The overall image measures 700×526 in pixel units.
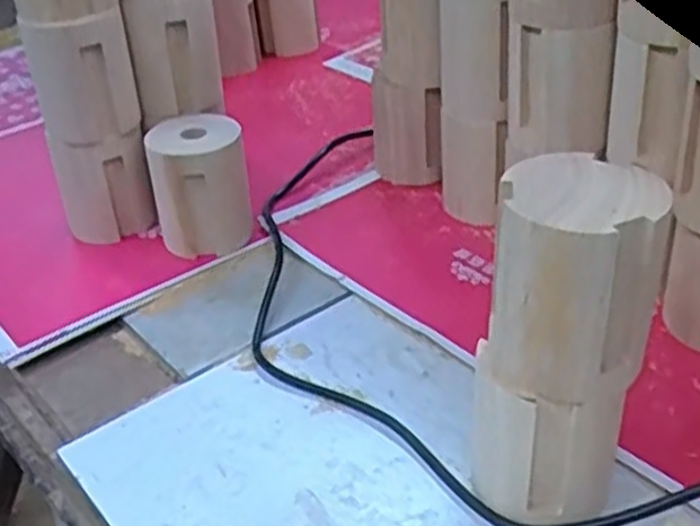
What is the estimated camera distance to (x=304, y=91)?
104.5 cm

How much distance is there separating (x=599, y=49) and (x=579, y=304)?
10.76 inches

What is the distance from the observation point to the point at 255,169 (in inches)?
36.93

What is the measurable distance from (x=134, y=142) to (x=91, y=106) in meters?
0.05

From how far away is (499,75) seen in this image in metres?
0.68

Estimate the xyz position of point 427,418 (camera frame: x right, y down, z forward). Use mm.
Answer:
(51, 103, 566)

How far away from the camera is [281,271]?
2.297 ft

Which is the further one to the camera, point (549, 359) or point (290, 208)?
point (290, 208)

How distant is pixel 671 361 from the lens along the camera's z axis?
0.60 metres

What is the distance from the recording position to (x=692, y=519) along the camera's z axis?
44.9cm

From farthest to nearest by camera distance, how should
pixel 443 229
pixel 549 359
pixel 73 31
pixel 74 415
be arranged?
pixel 443 229
pixel 73 31
pixel 74 415
pixel 549 359

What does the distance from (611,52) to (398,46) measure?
211 mm

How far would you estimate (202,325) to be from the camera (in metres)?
0.65

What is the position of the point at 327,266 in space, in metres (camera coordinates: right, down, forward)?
(-0.019, 0.003, 0.715)

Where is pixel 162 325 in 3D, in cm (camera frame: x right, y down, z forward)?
(-14.6, 4.9, 66.4)

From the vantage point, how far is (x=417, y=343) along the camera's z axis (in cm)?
63.6

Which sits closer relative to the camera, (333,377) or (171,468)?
(171,468)

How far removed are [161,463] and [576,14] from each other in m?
0.41

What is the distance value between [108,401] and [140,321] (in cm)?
9.2

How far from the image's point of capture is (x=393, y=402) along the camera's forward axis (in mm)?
583

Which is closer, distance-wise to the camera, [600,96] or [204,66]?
[600,96]

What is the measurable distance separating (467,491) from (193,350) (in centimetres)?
23.2

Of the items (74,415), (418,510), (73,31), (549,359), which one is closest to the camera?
(549,359)
